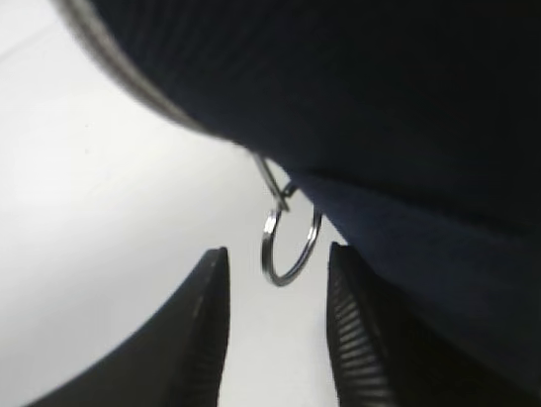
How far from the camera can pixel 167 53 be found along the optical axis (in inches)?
1.97

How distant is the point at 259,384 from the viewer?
0.572 ft

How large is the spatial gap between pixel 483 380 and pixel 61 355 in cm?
18.9

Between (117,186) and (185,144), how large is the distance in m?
0.04

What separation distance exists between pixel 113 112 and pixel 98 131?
0.01 metres

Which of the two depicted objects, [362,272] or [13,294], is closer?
[362,272]

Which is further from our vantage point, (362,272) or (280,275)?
(280,275)

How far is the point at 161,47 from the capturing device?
0.162 feet

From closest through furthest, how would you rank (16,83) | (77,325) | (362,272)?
(362,272), (77,325), (16,83)

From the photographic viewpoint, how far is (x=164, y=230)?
223 mm

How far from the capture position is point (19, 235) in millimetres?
256

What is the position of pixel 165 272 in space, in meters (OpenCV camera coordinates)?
(-0.045, 0.030, 0.212)

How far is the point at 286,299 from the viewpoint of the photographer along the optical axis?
186 millimetres

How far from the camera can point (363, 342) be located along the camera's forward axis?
83mm

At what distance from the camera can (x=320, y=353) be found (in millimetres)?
172

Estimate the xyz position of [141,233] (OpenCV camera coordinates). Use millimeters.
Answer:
(-59, 14, 227)

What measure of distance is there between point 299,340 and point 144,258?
82mm
